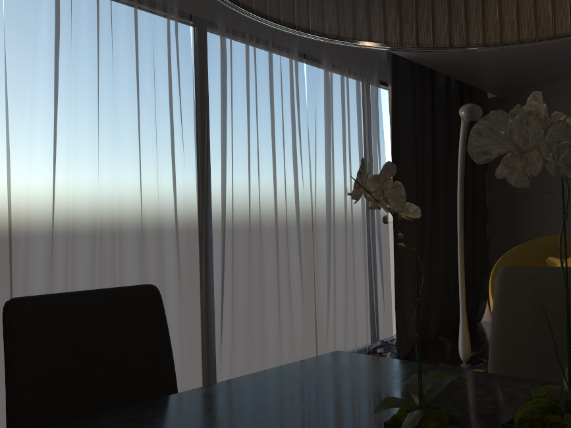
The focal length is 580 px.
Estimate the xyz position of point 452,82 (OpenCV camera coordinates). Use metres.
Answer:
(1.66, -1.31, 5.59)

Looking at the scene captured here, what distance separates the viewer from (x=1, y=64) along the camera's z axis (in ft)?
9.59

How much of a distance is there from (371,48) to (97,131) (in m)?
2.47

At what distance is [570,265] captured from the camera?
378 cm

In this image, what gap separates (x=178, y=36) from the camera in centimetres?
370

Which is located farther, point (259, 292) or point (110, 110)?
point (259, 292)

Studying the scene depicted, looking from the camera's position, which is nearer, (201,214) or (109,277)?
(109,277)

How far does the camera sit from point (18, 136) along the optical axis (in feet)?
9.71

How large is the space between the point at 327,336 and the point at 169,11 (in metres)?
2.60

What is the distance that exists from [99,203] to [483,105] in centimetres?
444

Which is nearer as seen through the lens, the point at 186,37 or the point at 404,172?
the point at 186,37

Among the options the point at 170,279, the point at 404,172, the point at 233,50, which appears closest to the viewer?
the point at 170,279

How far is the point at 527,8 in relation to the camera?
2.78 feet

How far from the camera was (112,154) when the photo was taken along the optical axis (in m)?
3.31

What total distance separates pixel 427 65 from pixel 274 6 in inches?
172

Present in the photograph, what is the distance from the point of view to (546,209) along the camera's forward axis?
18.4 ft

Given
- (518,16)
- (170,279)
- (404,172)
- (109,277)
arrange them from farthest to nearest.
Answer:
(404,172), (170,279), (109,277), (518,16)

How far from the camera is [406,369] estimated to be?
1324 mm

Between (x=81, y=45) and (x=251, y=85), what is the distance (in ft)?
4.00

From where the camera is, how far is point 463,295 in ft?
14.0

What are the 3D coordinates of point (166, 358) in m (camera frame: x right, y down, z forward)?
(-0.30, 0.37, 1.54)

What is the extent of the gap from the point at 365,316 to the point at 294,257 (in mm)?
1025

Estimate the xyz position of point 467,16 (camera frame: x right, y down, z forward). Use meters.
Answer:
(0.29, -0.31, 0.88)
